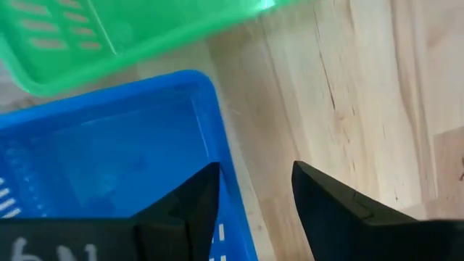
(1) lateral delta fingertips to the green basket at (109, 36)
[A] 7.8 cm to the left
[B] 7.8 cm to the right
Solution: A
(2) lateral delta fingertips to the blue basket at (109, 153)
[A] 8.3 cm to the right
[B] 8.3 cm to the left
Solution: B
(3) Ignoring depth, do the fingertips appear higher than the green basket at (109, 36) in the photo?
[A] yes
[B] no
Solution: B
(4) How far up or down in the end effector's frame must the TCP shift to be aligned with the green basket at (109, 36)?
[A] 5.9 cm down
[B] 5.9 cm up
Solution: B
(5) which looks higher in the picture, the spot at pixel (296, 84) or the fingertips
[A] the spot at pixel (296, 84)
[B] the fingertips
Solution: A
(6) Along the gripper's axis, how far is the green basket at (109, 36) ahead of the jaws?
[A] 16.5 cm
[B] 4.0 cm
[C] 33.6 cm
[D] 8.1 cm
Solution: B
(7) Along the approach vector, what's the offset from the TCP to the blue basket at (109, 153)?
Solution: 2.7 cm
